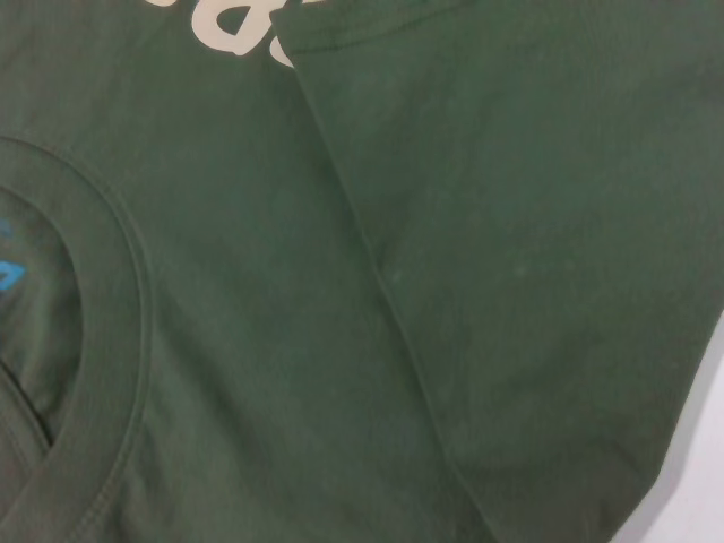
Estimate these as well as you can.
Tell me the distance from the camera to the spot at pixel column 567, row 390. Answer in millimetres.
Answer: In camera coordinates, the spot at pixel column 567, row 390 has a depth of 217mm.
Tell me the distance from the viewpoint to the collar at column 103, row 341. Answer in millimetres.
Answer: The z-distance from the camera to the collar at column 103, row 341 is 241mm.
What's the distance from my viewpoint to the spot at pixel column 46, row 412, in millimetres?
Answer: From where the picture was taken, the spot at pixel column 46, row 412 is about 237mm away.
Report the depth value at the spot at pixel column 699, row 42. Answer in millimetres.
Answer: The estimated depth of the spot at pixel column 699, row 42 from the camera is 246mm.
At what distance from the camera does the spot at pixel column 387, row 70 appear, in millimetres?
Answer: The spot at pixel column 387, row 70 is at a depth of 256mm.
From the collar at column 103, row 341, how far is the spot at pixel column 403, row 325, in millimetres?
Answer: The collar at column 103, row 341 and the spot at pixel column 403, row 325 sit about 105mm from each other.
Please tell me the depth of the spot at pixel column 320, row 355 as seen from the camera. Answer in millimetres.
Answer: By my estimate, the spot at pixel column 320, row 355 is 230mm from the camera.
